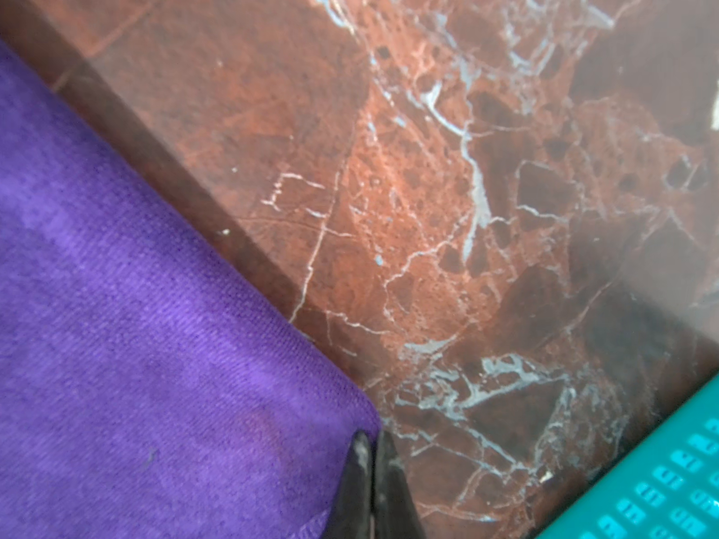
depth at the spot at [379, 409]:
4.3 in.
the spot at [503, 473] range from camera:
5.1 in.
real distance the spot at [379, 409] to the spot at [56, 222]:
4.1 in.
